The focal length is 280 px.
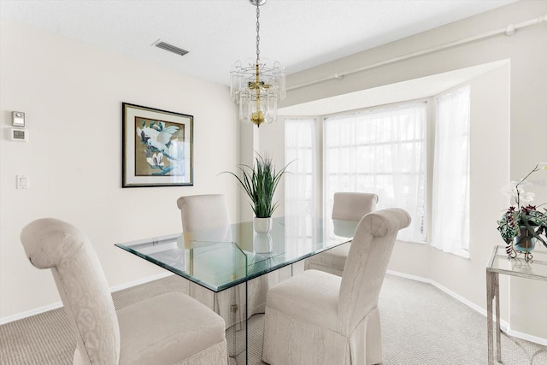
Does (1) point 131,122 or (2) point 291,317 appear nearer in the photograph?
(2) point 291,317

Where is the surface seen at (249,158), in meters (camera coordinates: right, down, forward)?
(-0.36, -0.36, 4.20)

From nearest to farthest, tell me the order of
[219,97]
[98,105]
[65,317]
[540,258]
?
[540,258]
[65,317]
[98,105]
[219,97]

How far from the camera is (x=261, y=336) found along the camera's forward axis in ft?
7.00

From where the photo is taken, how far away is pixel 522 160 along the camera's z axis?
2105 millimetres

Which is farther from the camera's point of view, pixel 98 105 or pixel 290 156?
pixel 290 156

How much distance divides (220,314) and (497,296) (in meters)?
1.92

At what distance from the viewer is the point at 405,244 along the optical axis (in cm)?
348

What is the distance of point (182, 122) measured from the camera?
3.61 m

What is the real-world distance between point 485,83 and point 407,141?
101 centimetres

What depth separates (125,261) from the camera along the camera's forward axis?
3.11 m

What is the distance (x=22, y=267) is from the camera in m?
2.47

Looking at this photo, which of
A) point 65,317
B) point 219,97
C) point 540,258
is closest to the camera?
point 540,258

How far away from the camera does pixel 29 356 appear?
190cm

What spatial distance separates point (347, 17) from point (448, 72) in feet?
3.42

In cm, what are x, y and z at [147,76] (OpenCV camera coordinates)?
(-149, -126, 329)

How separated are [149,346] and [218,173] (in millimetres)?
3070

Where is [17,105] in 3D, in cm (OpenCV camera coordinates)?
(-224, -67, 243)

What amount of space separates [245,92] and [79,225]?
214 cm

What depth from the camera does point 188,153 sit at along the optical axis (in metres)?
3.69

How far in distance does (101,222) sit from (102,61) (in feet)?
5.60

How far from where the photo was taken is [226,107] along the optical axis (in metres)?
4.20
